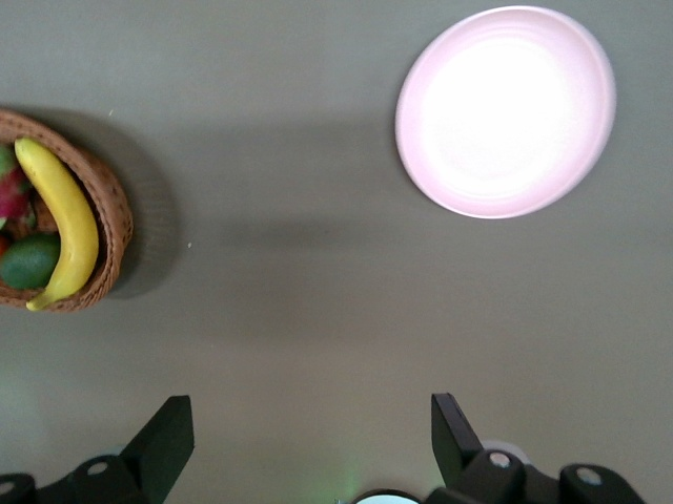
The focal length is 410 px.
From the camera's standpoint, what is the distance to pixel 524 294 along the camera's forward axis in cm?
48.1

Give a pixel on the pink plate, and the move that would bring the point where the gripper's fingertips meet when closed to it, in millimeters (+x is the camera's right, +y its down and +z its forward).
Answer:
(506,111), offset (177, -201, 240)

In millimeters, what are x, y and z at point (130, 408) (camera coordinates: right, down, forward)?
(-340, 254, 659)

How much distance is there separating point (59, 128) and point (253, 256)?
28.1cm

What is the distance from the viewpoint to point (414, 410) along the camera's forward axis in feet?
1.872

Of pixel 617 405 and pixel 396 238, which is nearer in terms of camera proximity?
pixel 396 238

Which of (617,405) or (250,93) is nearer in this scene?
(250,93)

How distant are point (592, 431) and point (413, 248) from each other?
35.5 cm

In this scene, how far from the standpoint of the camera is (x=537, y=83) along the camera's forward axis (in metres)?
0.389

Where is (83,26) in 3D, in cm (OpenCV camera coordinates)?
(-27.9, -24.9, 44.1)

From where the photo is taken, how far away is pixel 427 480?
2.025 feet

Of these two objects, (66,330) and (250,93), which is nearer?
(250,93)

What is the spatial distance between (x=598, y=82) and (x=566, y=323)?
27.1 cm

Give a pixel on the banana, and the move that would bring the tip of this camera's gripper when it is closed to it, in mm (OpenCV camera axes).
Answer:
(65, 221), offset (-308, -98, 306)

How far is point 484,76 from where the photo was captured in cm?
39.4

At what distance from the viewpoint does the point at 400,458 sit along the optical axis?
608 mm

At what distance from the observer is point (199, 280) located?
54.4 cm

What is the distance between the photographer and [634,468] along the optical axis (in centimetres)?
55.1

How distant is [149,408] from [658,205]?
74.4cm
